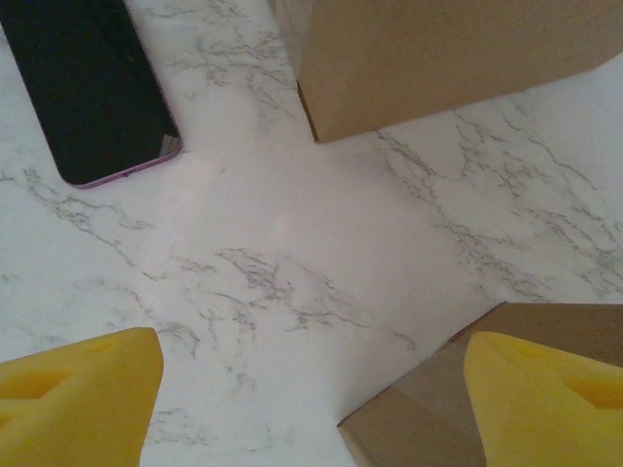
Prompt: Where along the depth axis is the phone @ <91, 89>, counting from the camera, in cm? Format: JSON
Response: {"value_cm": 22.5}

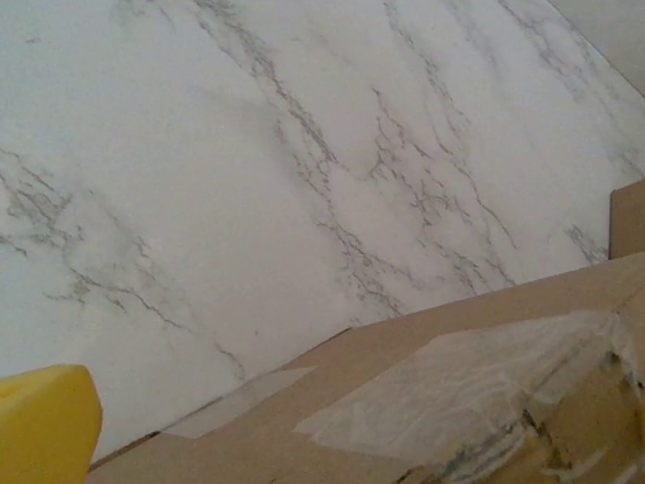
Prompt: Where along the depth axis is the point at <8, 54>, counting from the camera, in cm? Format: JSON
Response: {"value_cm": 21.7}

